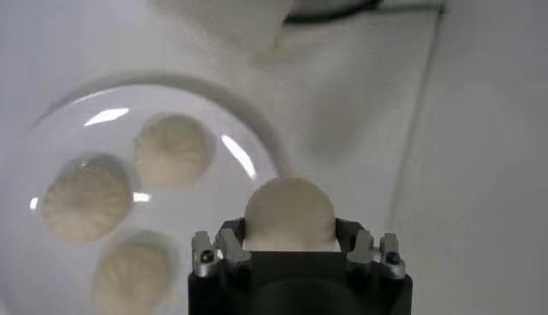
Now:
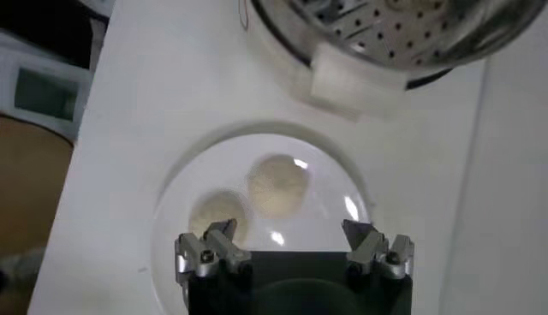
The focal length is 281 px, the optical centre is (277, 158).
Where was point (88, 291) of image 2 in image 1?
out of view
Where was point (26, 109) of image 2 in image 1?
out of view
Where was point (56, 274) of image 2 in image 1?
out of view
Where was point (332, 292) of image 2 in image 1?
on the gripper
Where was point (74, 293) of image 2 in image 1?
out of view
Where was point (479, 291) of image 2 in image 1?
hidden
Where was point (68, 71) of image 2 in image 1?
out of view
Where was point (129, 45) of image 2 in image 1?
out of view
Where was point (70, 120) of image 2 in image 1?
out of view
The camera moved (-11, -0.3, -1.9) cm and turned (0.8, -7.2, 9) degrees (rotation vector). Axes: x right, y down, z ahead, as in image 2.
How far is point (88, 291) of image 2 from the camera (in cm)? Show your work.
Match in image 1: out of view, so can't triangulate
Estimated depth: about 37.8 cm
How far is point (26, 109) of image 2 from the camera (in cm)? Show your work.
Match in image 1: out of view, so can't triangulate
Estimated depth: about 80.1 cm
